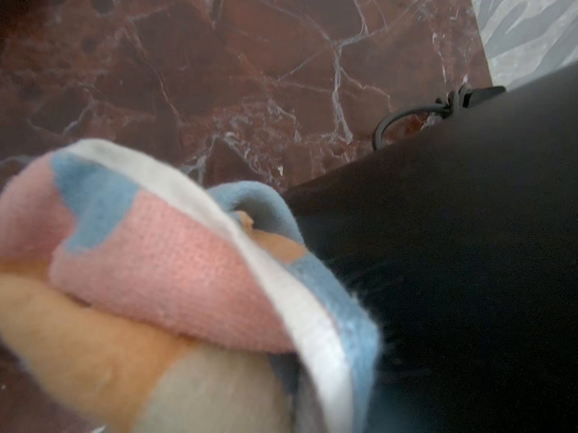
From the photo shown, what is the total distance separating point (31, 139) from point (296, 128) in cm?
14.8

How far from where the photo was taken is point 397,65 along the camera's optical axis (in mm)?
242

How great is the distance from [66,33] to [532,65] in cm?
54.1

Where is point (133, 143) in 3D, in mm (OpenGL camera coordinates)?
(-87, 38, -137)

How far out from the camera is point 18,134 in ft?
0.385

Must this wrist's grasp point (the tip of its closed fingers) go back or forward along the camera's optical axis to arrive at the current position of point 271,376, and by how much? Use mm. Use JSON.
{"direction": "back", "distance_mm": 40}

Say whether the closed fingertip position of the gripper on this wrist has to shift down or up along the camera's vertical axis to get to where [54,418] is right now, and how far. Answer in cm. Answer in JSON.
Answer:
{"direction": "down", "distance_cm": 3.6}

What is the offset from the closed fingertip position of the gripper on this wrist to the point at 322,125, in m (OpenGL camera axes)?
(0.025, 0.119, -0.099)

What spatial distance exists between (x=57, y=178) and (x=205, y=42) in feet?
0.471

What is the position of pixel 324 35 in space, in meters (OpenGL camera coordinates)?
(0.031, 0.144, -0.206)

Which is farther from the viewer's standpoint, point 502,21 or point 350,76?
point 502,21

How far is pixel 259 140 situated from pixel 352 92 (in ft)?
0.335

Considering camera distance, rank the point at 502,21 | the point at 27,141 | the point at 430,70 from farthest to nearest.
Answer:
the point at 502,21 > the point at 430,70 > the point at 27,141

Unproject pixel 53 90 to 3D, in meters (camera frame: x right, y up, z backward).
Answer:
(-0.119, 0.060, -0.125)

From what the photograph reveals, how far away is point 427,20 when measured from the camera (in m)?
0.273

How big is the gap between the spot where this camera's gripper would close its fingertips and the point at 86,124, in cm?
14.8

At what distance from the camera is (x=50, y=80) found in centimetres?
12.4

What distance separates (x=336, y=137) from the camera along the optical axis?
199 millimetres

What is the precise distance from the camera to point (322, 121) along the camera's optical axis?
0.195m

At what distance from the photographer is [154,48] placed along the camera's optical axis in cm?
14.7

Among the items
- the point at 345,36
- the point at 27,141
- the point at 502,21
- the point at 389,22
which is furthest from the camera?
the point at 502,21

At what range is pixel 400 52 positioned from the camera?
246mm

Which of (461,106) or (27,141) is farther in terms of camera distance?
(461,106)

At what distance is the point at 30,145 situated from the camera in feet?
0.389

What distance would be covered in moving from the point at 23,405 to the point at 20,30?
165 millimetres

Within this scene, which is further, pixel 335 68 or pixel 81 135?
pixel 335 68

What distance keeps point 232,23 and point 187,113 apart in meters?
0.073
